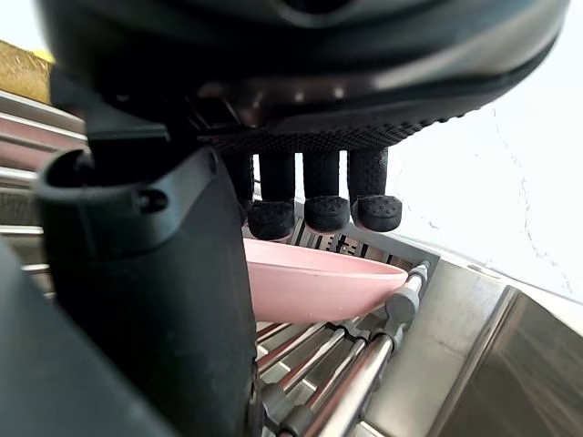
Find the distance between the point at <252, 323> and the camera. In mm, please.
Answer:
74
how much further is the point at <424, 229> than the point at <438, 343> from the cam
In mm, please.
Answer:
174
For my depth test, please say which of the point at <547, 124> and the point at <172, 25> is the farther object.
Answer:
point at <547, 124>
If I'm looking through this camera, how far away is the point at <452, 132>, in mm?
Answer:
424
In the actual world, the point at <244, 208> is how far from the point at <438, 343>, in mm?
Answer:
242
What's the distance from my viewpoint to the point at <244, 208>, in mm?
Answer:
122
